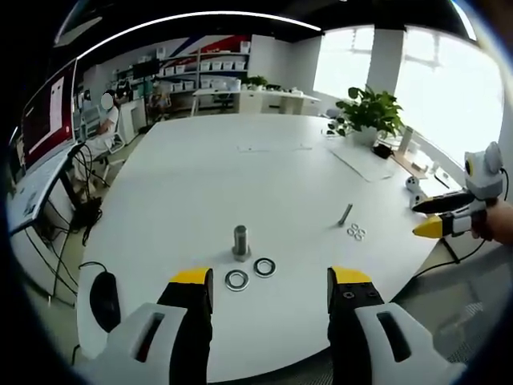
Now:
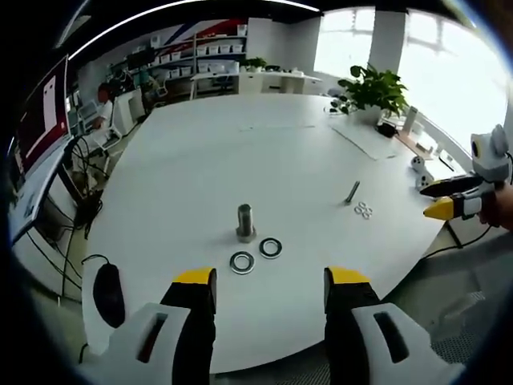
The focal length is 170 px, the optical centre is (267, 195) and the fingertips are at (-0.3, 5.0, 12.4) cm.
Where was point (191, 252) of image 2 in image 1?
[187, 267]
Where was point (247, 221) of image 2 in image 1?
[242, 241]
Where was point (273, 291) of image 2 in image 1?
[267, 307]
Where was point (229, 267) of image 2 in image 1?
[224, 283]
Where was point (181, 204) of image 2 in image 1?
[179, 221]
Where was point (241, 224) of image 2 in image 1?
[237, 244]
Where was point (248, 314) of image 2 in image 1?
[243, 327]
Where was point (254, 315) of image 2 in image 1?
[249, 329]
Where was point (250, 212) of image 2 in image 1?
[246, 233]
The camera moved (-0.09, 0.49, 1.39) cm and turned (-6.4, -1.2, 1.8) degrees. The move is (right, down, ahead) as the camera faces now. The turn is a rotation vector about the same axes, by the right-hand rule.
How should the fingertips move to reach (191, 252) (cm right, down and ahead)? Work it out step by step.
Same point in image 1: (187, 267)
Lens distortion: too large to triangulate
Estimated depth ≈ 23.7 cm
Right of the camera ≈ -12.0 cm
Down from the camera ≈ 9.0 cm
Offset = (right, down, depth) - fingertips = (-12.0, 9.0, 23.7) - (-0.3, 5.0, 12.4) = (-11.7, 4.0, 11.3) cm
If I closed now, would that point be between the fingertips? no
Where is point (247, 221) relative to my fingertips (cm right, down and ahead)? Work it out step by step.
Same point in image 1: (242, 241)
Lens distortion: small
With the camera's turn undone = (242, 241) rotated by (6.4, 1.2, -1.8) degrees = (247, 222)
Shift in y = 222 - 221 = 1 px, too small to triangulate
Estimated depth ≈ 23.0 cm
Right of the camera ≈ -2.7 cm
Down from the camera ≈ 3.7 cm
Offset = (right, down, depth) - fingertips = (-2.7, 3.7, 23.0) - (-0.3, 5.0, 12.4) = (-2.4, -1.3, 10.6) cm
If I closed now, would that point be between the fingertips? no
